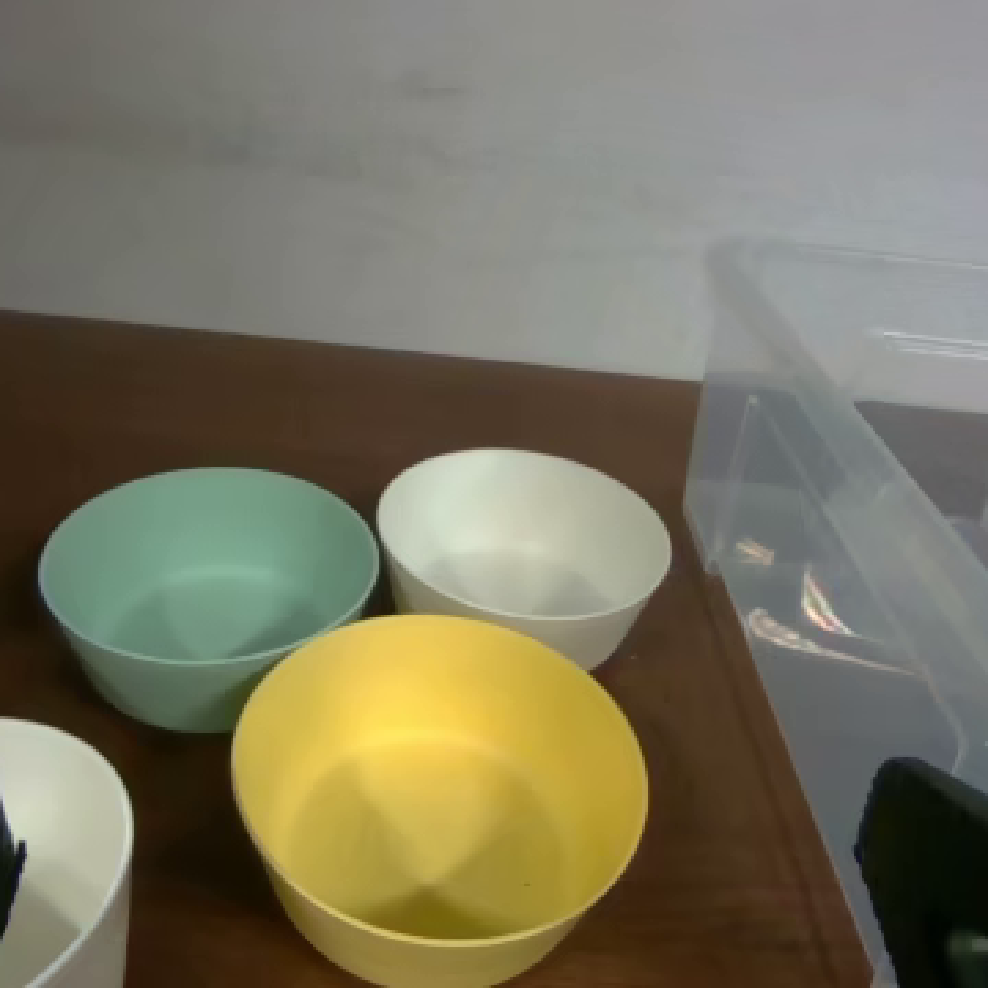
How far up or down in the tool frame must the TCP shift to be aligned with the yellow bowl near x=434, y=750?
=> Down by 5.6in.
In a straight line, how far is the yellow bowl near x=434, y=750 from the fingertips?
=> About 8.6in.
